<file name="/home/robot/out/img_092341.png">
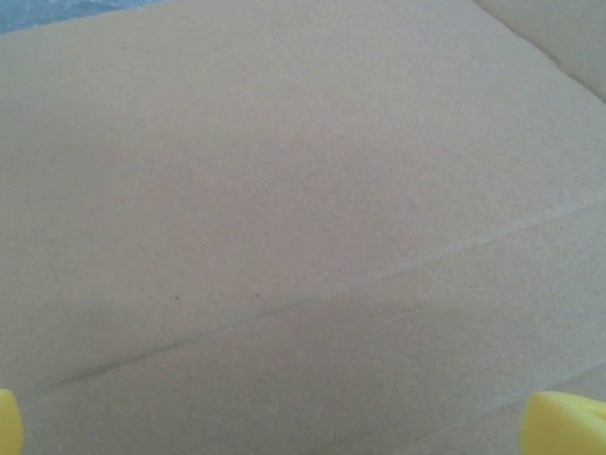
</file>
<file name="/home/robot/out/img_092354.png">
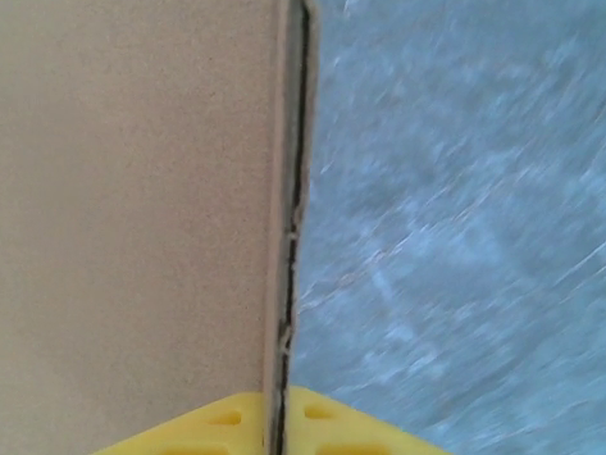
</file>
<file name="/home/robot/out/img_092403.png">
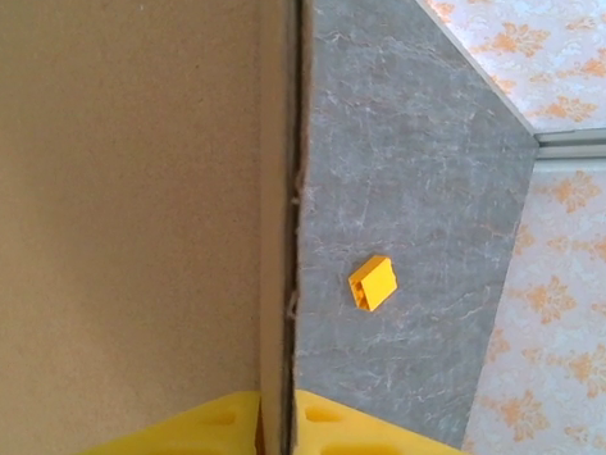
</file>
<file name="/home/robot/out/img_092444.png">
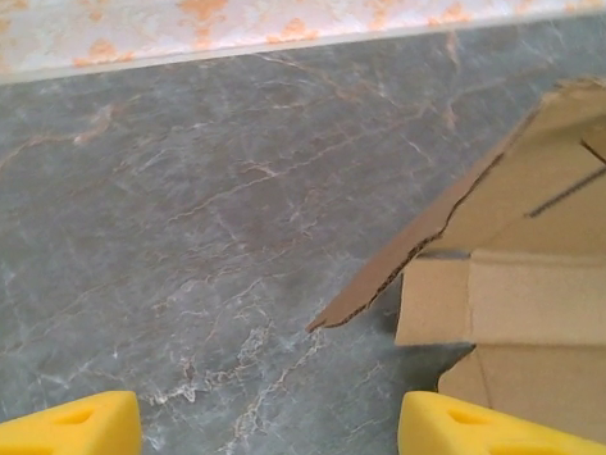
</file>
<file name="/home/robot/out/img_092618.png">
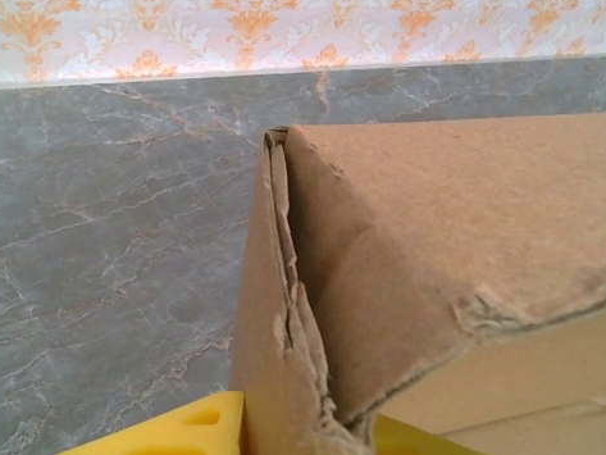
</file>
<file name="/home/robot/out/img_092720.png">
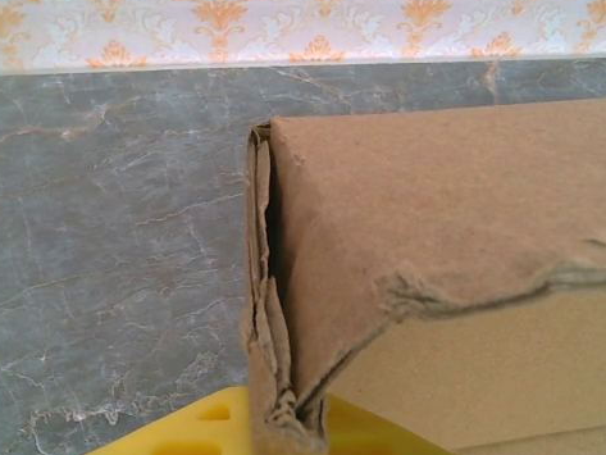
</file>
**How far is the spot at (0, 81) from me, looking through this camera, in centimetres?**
30.1 centimeters

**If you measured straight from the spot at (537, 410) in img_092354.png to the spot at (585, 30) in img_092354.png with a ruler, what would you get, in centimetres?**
24.3 centimeters

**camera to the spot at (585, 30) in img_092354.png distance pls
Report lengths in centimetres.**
34.2 centimeters

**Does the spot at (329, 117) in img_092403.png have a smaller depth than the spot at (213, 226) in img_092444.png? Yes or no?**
No

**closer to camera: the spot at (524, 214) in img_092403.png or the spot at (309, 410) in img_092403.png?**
The spot at (309, 410) in img_092403.png

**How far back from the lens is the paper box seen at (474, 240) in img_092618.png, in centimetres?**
6.8 centimeters

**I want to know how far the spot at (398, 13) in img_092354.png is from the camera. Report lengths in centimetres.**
33.0 centimeters

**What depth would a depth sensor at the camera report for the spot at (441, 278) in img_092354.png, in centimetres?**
29.4 centimeters

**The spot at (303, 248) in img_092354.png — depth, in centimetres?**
28.8 centimeters

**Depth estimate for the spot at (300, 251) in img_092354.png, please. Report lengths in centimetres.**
28.8 centimeters

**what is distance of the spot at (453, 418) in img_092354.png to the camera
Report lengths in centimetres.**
27.7 centimeters

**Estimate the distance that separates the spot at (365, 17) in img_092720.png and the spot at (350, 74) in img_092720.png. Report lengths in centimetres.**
4.5 centimeters

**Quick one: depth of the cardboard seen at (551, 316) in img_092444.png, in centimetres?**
28.1 centimeters

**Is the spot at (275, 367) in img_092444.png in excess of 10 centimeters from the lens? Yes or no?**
Yes

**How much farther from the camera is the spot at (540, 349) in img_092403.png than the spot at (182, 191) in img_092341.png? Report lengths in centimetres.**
39.3 centimeters

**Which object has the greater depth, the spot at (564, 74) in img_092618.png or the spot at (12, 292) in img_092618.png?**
The spot at (564, 74) in img_092618.png

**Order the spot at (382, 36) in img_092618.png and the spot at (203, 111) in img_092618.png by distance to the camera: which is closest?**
The spot at (203, 111) in img_092618.png

